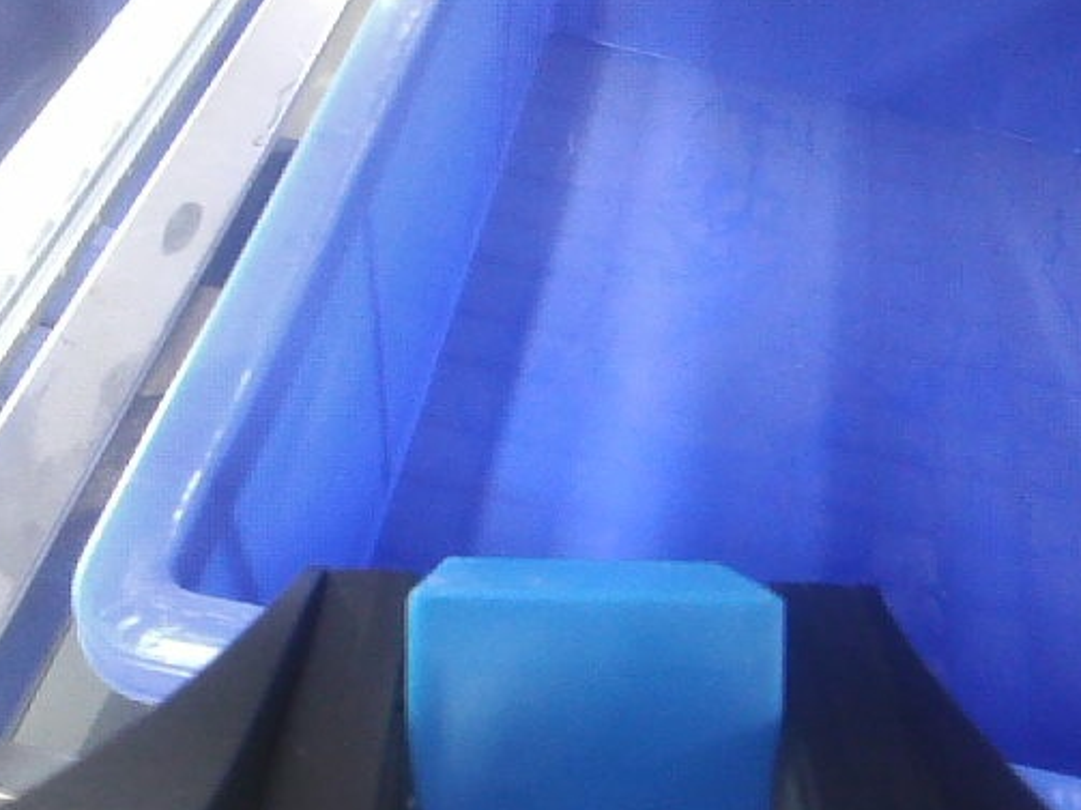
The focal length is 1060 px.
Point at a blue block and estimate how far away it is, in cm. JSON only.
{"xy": [596, 761], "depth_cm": 9.1}
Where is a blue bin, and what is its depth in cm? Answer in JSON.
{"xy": [845, 364], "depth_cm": 47.5}
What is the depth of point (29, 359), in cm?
43.7
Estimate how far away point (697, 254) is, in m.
0.50
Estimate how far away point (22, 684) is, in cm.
33.4
